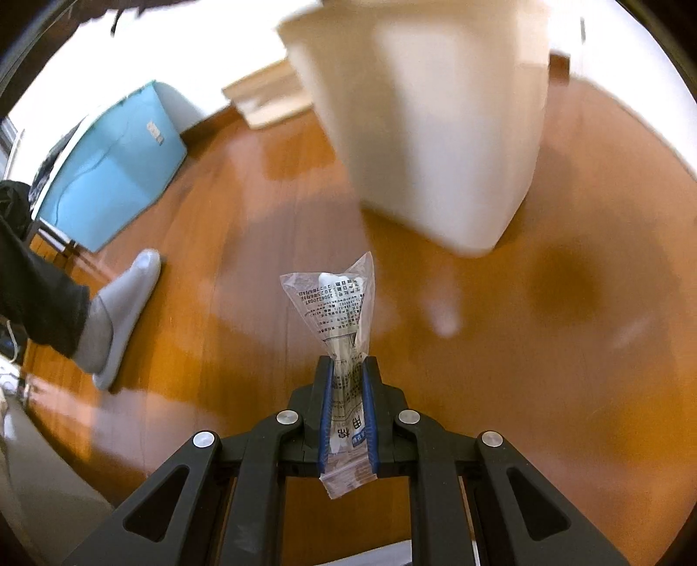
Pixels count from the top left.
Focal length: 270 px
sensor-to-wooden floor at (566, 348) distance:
20 cm
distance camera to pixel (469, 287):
27 cm
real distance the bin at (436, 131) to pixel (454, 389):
22 cm
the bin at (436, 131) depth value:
16 cm
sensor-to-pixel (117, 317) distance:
37 cm
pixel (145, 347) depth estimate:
38 cm
